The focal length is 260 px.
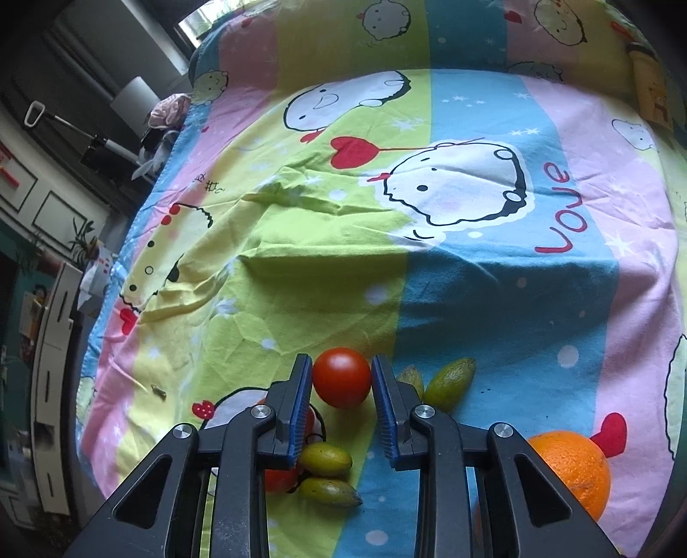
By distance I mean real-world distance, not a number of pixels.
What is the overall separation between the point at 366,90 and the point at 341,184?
0.169 metres

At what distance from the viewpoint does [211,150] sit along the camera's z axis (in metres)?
0.309

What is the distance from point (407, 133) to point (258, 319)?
0.194 metres

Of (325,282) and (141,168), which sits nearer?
(325,282)

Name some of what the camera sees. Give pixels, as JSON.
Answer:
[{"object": "orange", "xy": [571, 470]}]

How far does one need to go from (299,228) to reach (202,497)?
0.490 feet

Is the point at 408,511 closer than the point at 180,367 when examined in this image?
Yes

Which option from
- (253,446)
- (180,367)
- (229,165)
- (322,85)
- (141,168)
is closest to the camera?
(253,446)

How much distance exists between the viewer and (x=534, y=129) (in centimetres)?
14.5

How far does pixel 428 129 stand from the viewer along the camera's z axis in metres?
0.193

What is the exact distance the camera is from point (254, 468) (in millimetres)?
54

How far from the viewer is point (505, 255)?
105 millimetres

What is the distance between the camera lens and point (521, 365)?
10.6cm

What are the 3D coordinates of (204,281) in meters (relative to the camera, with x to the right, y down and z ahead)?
(-0.112, -0.010, 0.198)

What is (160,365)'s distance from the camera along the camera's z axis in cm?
19.0

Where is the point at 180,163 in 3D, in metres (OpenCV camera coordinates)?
(-0.256, -0.208, 0.327)

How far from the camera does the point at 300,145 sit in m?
0.238

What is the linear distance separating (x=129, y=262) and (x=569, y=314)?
16.92 inches
